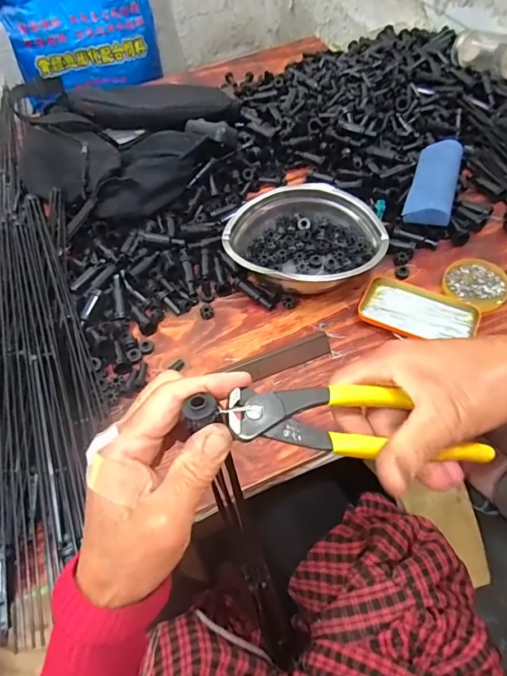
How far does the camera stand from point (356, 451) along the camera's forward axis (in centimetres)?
24.8

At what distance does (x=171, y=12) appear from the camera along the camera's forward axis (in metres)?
1.73

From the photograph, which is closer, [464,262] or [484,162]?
[464,262]

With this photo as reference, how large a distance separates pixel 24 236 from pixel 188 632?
1.868ft

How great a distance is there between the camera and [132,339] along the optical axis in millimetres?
597

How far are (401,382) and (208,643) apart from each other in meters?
0.44

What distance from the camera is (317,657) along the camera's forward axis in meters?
0.49

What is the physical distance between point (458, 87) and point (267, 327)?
63.7 centimetres

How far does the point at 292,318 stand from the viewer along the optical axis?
609mm

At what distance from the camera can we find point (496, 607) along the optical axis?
109.1 cm

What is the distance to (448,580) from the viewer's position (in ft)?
1.83

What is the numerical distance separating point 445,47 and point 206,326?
832mm

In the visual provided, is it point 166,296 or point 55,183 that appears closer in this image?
point 166,296

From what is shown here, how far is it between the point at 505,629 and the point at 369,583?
849 millimetres

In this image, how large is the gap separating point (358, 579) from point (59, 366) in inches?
17.10

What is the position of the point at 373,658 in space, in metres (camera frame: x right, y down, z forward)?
(0.121, 0.325, 0.451)

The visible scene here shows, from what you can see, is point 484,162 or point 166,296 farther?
point 484,162

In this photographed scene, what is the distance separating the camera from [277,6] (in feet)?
5.97

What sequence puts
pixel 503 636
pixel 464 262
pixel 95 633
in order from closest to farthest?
pixel 95 633 → pixel 464 262 → pixel 503 636

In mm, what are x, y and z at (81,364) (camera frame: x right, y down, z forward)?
(-216, 33, 556)

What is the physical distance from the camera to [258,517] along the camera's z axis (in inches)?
25.48

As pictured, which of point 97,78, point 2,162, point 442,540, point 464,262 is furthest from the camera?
point 97,78

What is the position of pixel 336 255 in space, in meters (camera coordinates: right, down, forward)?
(0.122, -0.121, 0.651)
